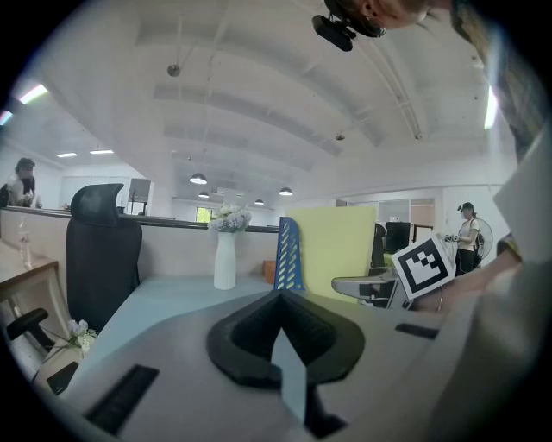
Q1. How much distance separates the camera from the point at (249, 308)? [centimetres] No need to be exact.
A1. roughly 8 centimetres

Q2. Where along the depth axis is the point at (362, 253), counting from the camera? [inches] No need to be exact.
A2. roughly 8 inches

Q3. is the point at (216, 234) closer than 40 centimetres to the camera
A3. no

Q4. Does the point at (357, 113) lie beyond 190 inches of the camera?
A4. no

